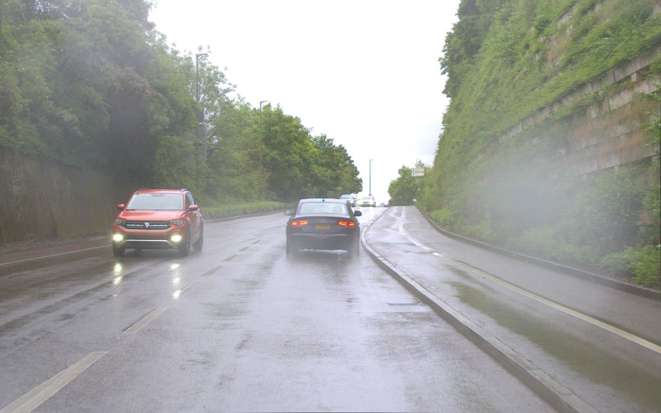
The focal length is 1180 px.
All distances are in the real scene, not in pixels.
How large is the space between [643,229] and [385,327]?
20.6ft

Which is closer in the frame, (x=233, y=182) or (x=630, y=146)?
(x=630, y=146)

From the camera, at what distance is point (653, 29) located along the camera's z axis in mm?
21397

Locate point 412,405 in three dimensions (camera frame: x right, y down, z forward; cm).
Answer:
(63, 151, 880)

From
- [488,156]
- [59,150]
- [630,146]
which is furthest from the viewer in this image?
[488,156]

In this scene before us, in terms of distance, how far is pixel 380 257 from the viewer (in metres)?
27.6

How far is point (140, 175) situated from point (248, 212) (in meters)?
24.0

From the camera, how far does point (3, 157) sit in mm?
29082

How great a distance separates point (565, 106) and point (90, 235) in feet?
48.0

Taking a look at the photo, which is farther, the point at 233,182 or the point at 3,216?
the point at 233,182

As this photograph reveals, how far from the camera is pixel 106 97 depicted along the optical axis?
115ft

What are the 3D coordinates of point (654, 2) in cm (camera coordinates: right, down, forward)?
(646, -393, 2335)

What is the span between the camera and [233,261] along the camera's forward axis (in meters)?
26.3

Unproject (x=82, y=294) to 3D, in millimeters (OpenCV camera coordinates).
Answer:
(-3642, 1349, 17457)

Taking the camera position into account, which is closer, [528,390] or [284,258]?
[528,390]

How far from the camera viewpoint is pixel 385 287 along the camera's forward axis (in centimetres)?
1975

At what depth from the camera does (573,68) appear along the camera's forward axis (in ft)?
99.9

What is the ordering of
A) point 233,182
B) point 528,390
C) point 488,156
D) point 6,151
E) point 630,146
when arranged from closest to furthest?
point 528,390 → point 630,146 → point 6,151 → point 488,156 → point 233,182

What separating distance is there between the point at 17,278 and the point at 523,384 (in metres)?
12.6

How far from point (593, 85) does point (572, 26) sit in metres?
6.02

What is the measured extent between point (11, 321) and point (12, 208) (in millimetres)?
15595

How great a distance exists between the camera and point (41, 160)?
32.0 metres

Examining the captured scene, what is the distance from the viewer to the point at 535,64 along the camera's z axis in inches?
1606
